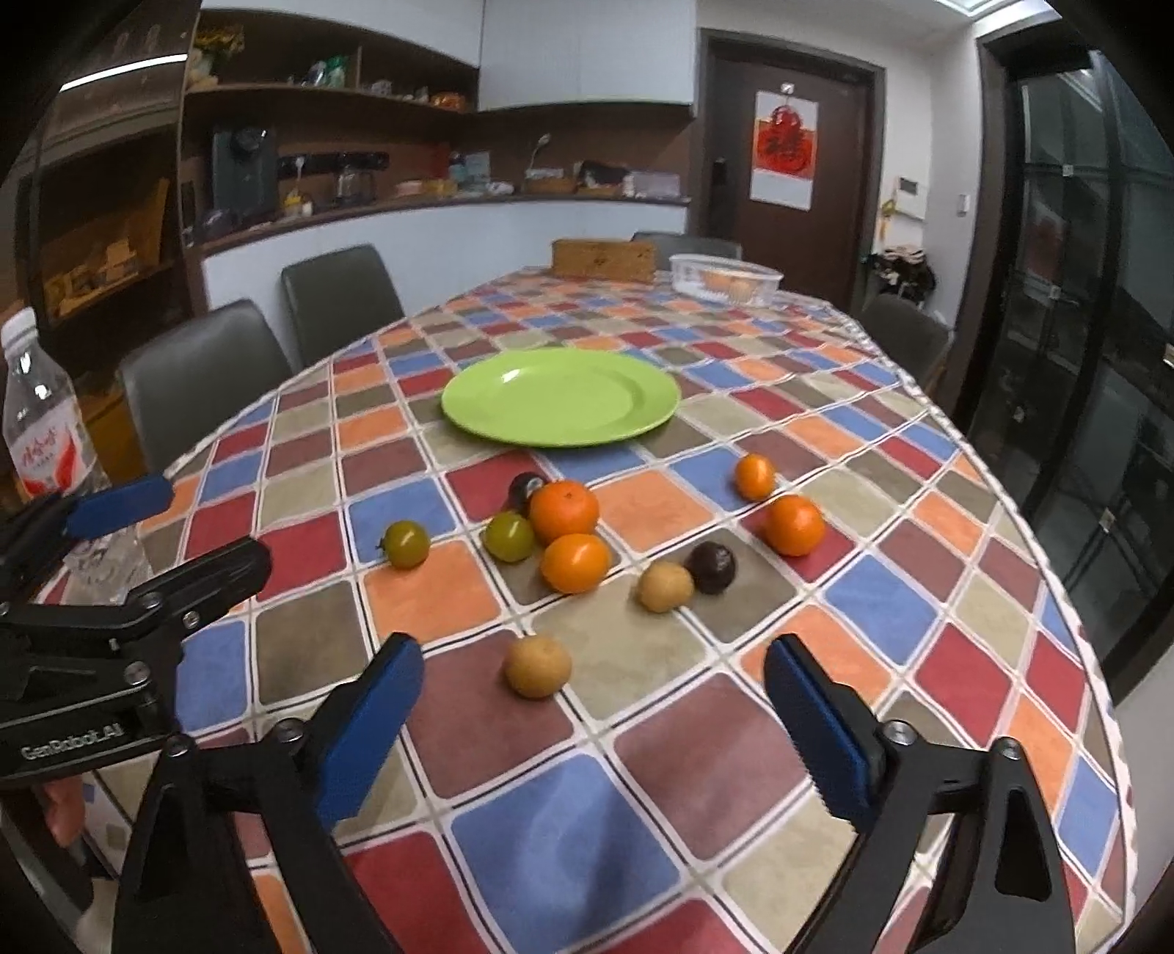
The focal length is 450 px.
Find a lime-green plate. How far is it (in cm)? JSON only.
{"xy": [544, 395], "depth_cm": 42.9}
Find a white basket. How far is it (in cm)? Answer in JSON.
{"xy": [715, 279], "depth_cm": 84.2}
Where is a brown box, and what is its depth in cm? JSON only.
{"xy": [609, 260], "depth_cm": 97.7}
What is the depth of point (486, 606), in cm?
23.1
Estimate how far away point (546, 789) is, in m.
0.155
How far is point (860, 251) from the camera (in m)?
1.781
